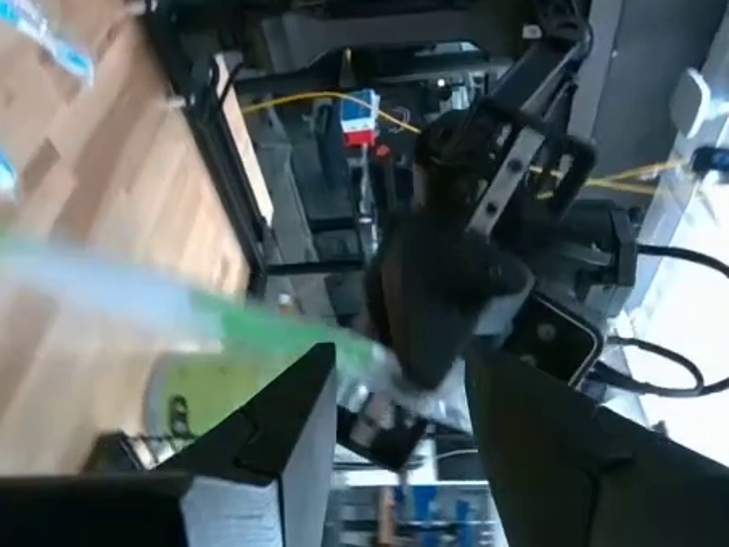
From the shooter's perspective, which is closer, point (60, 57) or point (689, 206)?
point (60, 57)

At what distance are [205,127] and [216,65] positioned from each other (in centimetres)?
7.6

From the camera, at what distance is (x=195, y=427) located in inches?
19.16

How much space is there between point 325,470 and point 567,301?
0.210 metres

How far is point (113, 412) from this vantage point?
0.447 m

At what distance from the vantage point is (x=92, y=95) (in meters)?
0.443

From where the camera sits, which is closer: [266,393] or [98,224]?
[266,393]

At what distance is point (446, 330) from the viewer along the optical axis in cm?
19.8

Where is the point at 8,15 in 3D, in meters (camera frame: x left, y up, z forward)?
(0.243, 0.177, 0.349)

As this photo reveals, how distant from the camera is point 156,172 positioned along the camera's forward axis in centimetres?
54.7

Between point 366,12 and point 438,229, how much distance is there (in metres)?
0.383

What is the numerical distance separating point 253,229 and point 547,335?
0.624 meters

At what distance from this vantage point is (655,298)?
13.677 feet

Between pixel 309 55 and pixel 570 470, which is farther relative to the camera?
pixel 309 55

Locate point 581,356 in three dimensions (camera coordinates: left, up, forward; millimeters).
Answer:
(-104, -40, 251)

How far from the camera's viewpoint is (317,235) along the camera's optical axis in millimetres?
4213

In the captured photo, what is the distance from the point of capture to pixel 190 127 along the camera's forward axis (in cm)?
63.8
